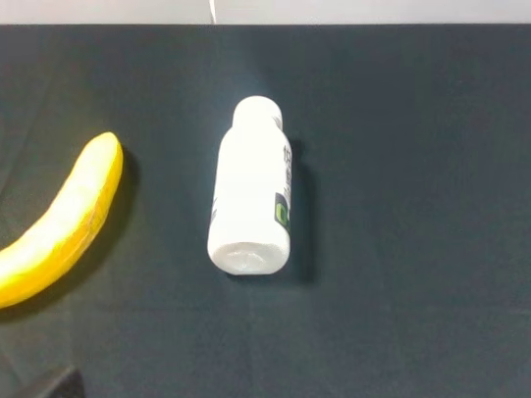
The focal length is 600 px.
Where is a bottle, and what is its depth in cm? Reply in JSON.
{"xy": [248, 227], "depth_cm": 40.9}
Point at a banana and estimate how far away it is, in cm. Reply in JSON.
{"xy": [11, 274], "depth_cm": 41.1}
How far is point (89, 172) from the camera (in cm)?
47.2
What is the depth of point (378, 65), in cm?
62.2
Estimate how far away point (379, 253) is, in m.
0.463
